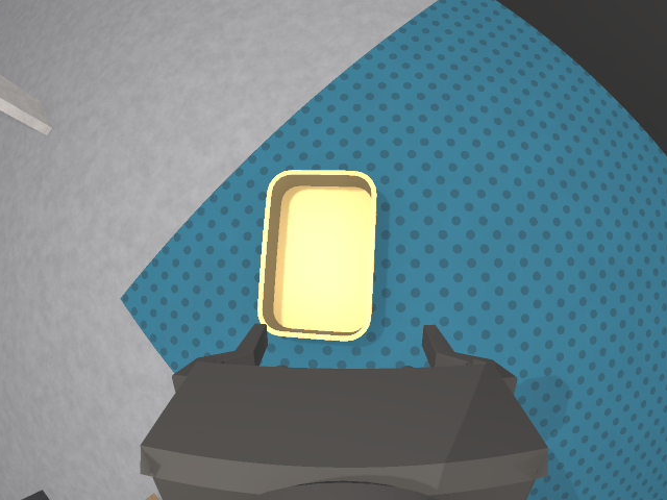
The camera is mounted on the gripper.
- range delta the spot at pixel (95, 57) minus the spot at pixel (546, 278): 1.221 meters.
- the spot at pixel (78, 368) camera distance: 1.348 meters.
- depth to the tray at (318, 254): 0.403 meters.
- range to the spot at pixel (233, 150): 1.379 meters.
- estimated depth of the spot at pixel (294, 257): 0.405 meters.
